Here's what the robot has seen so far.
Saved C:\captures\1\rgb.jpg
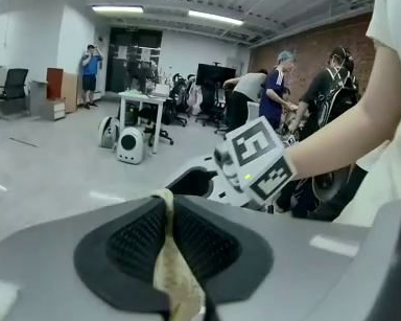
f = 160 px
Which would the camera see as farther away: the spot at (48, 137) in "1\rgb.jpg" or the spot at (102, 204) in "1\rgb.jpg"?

the spot at (48, 137) in "1\rgb.jpg"

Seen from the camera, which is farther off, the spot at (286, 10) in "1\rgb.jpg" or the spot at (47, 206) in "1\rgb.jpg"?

the spot at (286, 10) in "1\rgb.jpg"

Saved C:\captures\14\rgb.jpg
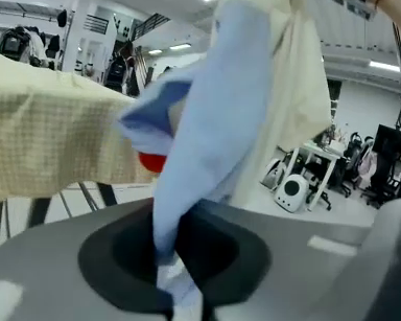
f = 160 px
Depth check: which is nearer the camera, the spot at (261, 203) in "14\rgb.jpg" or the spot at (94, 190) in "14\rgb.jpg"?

the spot at (94, 190) in "14\rgb.jpg"

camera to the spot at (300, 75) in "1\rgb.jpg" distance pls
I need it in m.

about 2.71 m

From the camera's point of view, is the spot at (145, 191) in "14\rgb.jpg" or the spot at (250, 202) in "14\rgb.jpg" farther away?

the spot at (250, 202) in "14\rgb.jpg"

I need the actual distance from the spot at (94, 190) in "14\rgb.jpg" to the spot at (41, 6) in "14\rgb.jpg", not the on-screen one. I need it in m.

about 2.82 m

